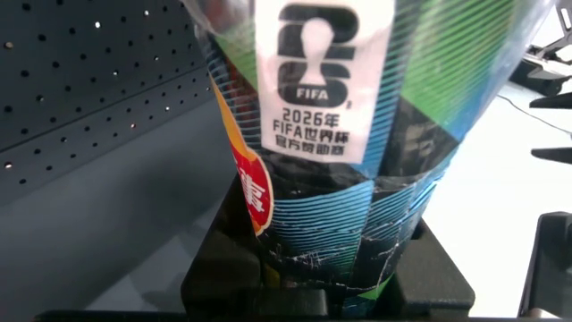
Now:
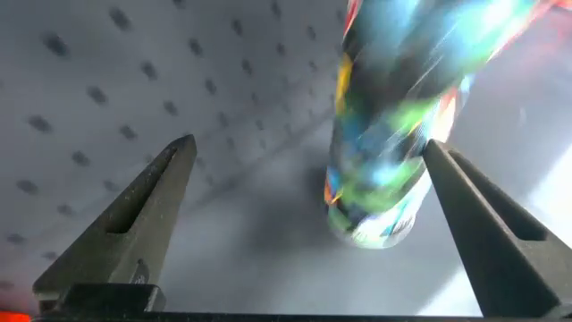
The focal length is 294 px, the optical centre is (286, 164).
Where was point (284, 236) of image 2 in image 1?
[124, 184]
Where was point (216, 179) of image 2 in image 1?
[76, 155]
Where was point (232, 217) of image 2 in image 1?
[88, 177]
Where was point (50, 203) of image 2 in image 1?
out of view
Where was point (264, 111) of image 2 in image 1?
[109, 110]
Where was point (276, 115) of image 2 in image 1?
[119, 114]
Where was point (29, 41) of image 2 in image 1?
out of view
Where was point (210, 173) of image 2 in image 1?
[71, 149]
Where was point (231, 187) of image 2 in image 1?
[88, 162]
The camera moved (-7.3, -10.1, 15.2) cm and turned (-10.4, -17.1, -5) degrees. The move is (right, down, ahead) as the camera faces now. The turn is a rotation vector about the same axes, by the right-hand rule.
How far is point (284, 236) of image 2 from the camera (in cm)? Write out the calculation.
In image 1: (124, 184)
Lens distortion: small
Corrected for the turn = (124, 184) rotated by (10.4, 17.1, 5) degrees = (225, 122)
Disparity in y = 122 - 236 = -114 px
Pixels from centre = 122 - 164 = -42 px
Depth = (focal length * move down - pixels from centre * move ahead) / disparity = (294 * (-10.1) - (-42) * 15.2) / (-114) = (-2969.4 - (-638.4)) / (-114) = -2331 / (-114) = 20.4 cm
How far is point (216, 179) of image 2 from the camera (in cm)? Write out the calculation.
In image 1: (76, 155)
Lens distortion: small
Corrected for the turn = (76, 155) rotated by (10.4, 17.1, 5) degrees = (188, 93)
Disparity in y = 93 - 179 = -86 px
Pixels from centre = 93 - 164 = -71 px
Depth = (focal length * move down - pixels from centre * move ahead) / disparity = (294 * (-10.1) - (-71) * 15.2) / (-86) = (-2969.4 - (-1079.2)) / (-86) = -1890.2 / (-86) = 22.0 cm
